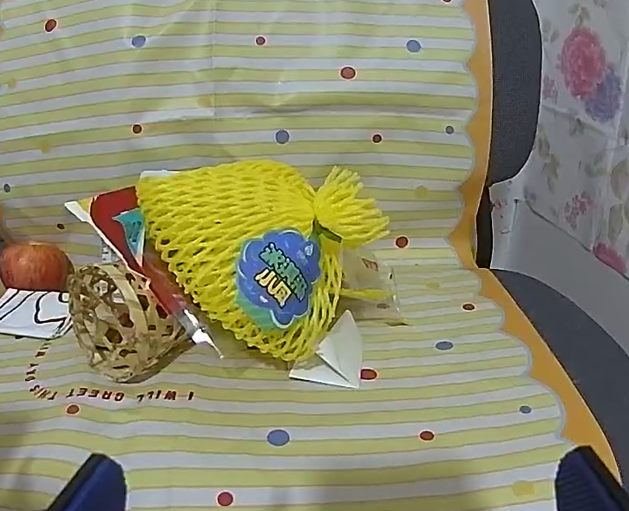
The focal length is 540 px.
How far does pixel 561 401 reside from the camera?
360 millimetres

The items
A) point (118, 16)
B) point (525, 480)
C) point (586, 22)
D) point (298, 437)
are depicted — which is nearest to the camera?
point (525, 480)

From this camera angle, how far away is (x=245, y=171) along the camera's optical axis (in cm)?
38.7

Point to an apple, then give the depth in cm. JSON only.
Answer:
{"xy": [34, 265], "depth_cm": 53.6}

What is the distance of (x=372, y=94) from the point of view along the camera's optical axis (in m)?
0.546

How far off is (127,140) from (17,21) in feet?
0.703

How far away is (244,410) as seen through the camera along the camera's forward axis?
1.198ft

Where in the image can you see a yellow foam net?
[249,252]

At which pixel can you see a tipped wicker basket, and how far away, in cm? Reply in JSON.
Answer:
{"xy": [121, 324], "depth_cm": 36.1}

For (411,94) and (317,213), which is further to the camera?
(411,94)

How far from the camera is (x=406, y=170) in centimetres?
57.7

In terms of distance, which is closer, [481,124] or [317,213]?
[317,213]

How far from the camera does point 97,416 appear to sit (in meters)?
0.350

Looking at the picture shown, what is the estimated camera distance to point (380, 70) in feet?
1.781

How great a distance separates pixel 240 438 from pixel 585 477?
0.282 meters

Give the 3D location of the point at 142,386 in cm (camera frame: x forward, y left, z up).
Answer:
(38.1, 13.1, -9.7)

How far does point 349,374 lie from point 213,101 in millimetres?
311

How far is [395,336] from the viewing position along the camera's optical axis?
461mm

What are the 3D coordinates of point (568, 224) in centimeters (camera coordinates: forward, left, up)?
(78.0, -40.0, 5.7)

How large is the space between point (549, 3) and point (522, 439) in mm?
706
